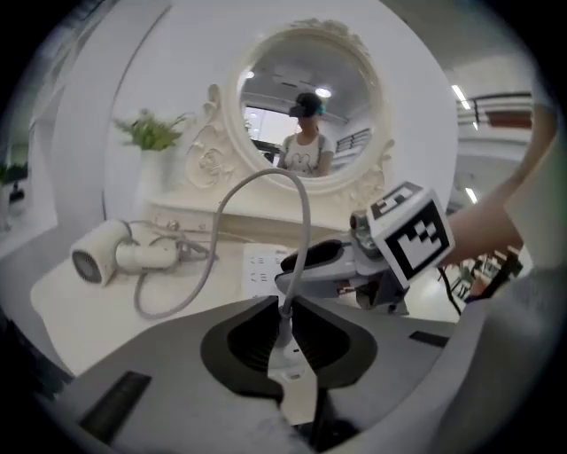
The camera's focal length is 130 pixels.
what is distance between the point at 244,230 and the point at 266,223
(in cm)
Just about 6.8 centimetres.
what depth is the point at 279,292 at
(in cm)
About 16.6 centimetres from the camera.
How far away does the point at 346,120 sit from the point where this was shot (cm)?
It's about 374.5 centimetres away.
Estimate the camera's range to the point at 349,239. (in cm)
The point at 349,239 sits about 15.9 centimetres away.
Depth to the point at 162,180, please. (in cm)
Somewhere near 33.2 centimetres.
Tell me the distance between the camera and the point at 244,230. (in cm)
About 37.5 centimetres from the camera.
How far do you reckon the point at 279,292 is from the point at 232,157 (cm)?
It's about 35.2 centimetres.
